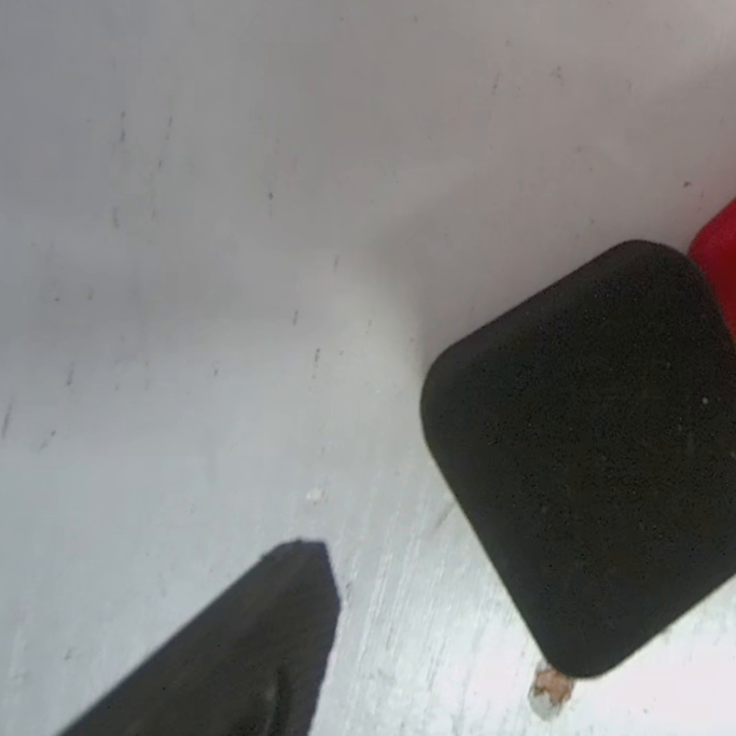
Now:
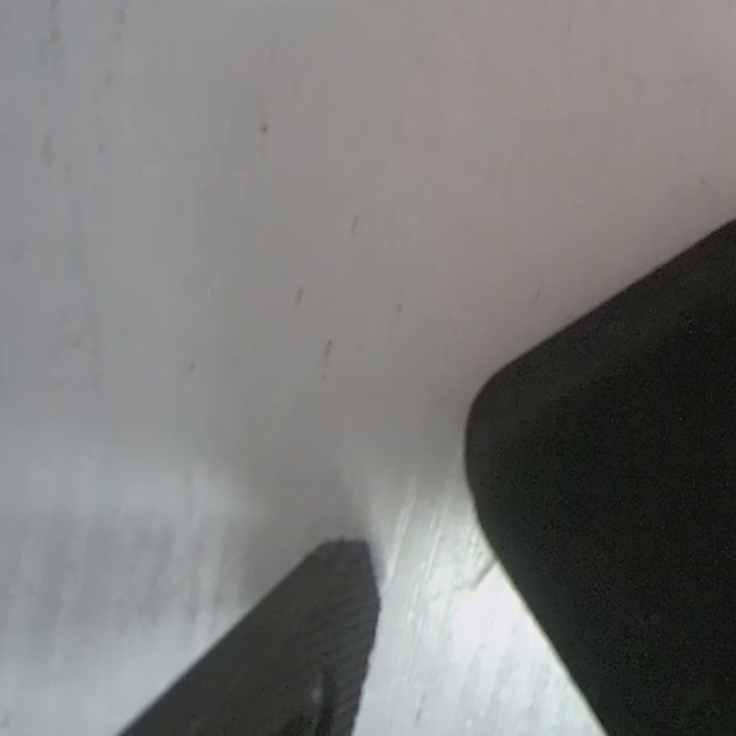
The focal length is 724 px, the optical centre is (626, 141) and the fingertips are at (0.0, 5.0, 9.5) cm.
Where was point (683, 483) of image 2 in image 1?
[568, 422]
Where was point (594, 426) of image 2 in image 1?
[503, 383]
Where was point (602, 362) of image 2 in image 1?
[509, 339]
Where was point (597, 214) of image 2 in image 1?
[515, 246]
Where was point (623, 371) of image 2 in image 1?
[522, 344]
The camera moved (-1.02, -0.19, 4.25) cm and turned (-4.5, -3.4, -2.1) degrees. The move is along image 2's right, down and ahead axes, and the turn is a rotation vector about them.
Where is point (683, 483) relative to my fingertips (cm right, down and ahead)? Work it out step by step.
Same point in image 1: (568, 422)
Lens distortion: small
With the camera's turn undone = (568, 422) rotated by (4.5, 3.4, 2.1) degrees = (603, 356)
Parallax in y = 356 − 483 = -127 px
Pixels from centre = 356 − 141 = 215 px
Depth = (focal length × move down − pixels from centre × move ahead) / parallax = (724 × (-0.19) − 215 × 4.25) / (-127) = (-137.56 − 913.75) / (-127) = -1051.31 / (-127) = 8.3 cm
Right of the camera ≈ 0.6 cm
Down from the camera ≈ 3.7 cm
Offset = (right, down, depth) − fingertips = (0.6, 3.7, 8.3) − (0.0, 5.0, 9.5) = (0.6, -1.3, -1.2) cm
Between the fingers? no
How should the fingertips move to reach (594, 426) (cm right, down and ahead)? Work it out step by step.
Same point in image 1: (503, 383)
Lens distortion: small
With the camera's turn undone = (503, 383) rotated by (4.5, 3.4, 2.1) degrees = (542, 316)
Parallax in y = 316 − 426 = -110 px
Pixels from centre = 316 − 141 = 175 px
Depth = (focal length × move down − pixels from centre × move ahead) / parallax = (724 × (-0.19) − 175 × 4.25) / (-110) = (-137.56 − 743.75) / (-110) = -881.31 / (-110) = 8.0 cm
Right of the camera ≈ -0.4 cm
Down from the camera ≈ 3.0 cm
Offset = (right, down, depth) − fingertips = (-0.4, 3.0, 8.0) − (0.0, 5.0, 9.5) = (-0.4, -2.0, -1.5) cm
Between the fingers? no
